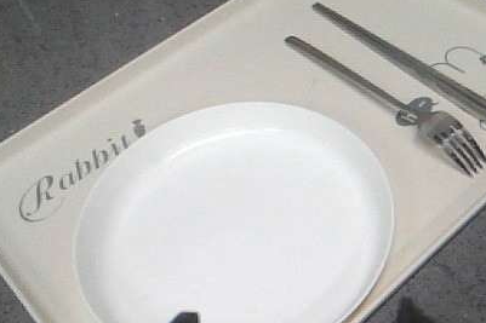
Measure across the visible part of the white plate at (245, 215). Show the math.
Real span: about 18.3 cm
Edges: (77, 266), (392, 204)
Span in the image = sqrt((392 - 77)^2 + (266 - 204)^2) = 321 px
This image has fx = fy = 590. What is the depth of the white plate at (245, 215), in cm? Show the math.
Depth = focal length * real span / span in the image = 590 * 18.3 / 321 = 33.6 cm
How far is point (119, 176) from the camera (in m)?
0.375
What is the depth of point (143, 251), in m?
0.357
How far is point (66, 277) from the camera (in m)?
0.354
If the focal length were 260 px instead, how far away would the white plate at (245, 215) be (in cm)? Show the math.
Depth = focal length * real span / span in the image = 260 * 18.3 / 321 = 14.8 cm
